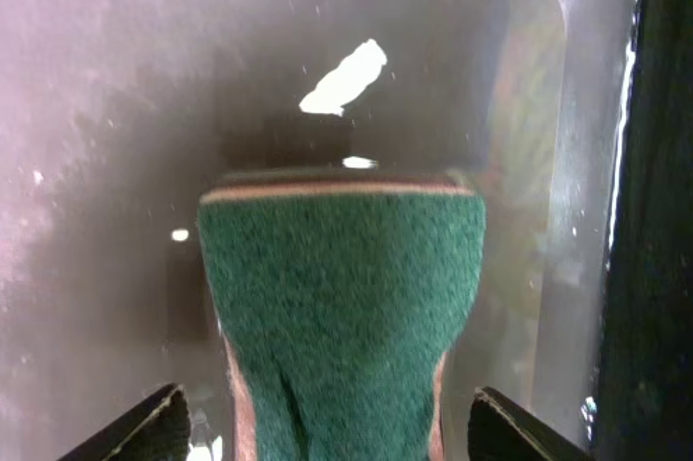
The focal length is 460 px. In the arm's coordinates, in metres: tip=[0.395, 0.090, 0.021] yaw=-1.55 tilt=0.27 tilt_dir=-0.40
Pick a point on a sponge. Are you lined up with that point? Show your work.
Sponge: at (341, 247)
Where the gripper would land: (326, 410)
Gap right in the image ≈ 0.002 m
Gap up in the image ≈ 0.036 m
Image right, in the arm's axes = (cos(yaw), sin(yaw)) = (cos(-1.55), sin(-1.55)) = (0.021, -1.000)
Image up, in the arm's axes = (-sin(yaw), cos(yaw)) = (1.000, 0.021)
Move = gap right × image right + gap up × image up = 0.002 × (0.021, -1.000) + 0.036 × (1.000, 0.021) = (0.036, -0.001) m
Goal = tip + move = (0.395, 0.090) + (0.036, -0.001) = (0.431, 0.089) m
Length of the move = √(0.036² + (-0.001)²) = 0.036 m
Lined up (within 0.02 m)? 0.036 ≥ 0.02, so no
